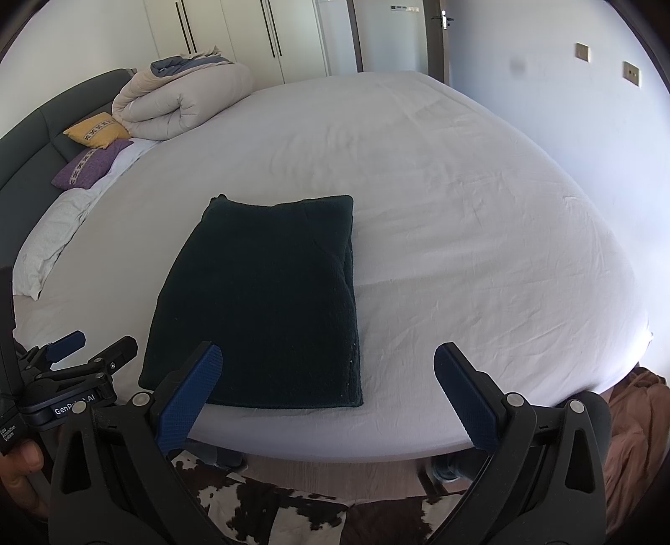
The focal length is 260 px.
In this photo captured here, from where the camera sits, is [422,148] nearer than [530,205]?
No

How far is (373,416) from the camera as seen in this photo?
0.608ft

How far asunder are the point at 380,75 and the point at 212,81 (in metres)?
0.857

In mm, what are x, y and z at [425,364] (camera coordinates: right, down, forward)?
(80, 77, 205)

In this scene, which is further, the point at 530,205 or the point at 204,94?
the point at 204,94

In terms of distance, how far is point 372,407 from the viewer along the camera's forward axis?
0.190 metres

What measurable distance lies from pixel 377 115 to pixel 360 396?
0.678 m

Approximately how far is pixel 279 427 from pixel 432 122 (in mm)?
693

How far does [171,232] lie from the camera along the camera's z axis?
42.1 cm

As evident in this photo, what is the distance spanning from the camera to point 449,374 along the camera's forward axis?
3.69 inches

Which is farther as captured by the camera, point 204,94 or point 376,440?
point 204,94

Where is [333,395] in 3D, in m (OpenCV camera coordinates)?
(0.001, 0.092, 0.185)

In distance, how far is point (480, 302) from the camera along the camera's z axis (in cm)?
23.1

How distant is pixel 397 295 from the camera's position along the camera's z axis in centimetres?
25.5

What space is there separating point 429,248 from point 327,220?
0.127 meters

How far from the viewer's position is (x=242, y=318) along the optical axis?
0.240 metres

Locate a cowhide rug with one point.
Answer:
(260, 507)

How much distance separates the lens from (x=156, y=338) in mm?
242
